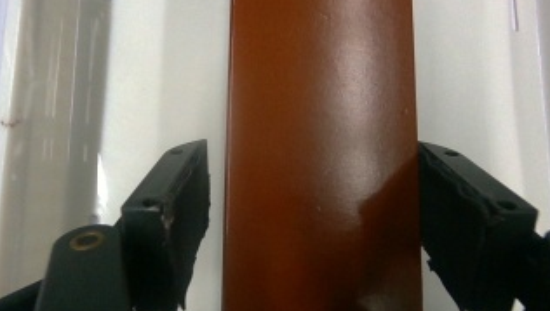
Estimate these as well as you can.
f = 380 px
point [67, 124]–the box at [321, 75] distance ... 9.1 cm
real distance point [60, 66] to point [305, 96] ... 8.9 cm
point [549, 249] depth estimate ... 6.3 cm
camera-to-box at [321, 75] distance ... 8.3 cm
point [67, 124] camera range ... 12.6 cm
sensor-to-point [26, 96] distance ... 10.4 cm
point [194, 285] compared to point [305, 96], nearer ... point [305, 96]
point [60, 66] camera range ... 12.3 cm
